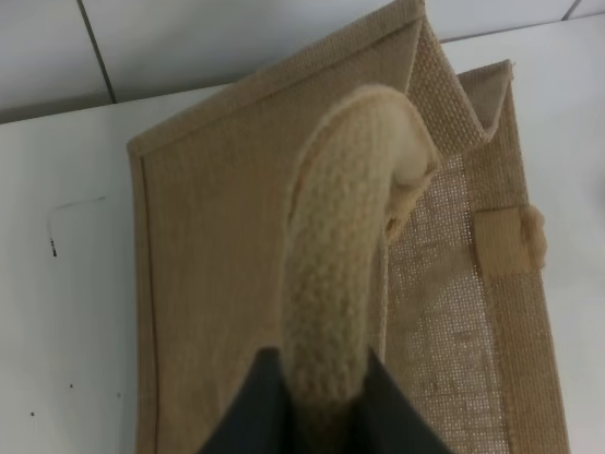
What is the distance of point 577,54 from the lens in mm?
601

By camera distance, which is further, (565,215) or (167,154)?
(565,215)

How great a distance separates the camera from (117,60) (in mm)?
502

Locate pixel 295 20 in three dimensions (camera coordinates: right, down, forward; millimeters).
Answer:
(-5, -157, 505)

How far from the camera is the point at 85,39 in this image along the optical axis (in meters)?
0.47

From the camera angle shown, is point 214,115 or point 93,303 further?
point 93,303

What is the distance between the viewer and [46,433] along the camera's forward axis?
1.540ft

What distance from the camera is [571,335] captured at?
530 mm

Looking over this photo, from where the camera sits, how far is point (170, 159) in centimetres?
45.2

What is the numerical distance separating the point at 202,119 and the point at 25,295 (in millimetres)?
199

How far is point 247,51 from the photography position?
1.748ft

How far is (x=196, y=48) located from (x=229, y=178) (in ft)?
0.52

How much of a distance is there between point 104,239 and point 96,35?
151 mm

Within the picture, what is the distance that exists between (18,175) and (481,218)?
349 mm

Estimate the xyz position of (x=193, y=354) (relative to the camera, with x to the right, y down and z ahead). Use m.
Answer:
(-0.069, 0.080, 0.419)

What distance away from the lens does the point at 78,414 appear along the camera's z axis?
475mm

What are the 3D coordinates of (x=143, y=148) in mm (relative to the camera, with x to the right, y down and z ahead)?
(-115, -56, 478)

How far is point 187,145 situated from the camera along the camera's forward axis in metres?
0.43

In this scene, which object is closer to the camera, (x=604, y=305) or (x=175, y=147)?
(x=175, y=147)

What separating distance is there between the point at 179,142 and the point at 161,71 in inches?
4.55
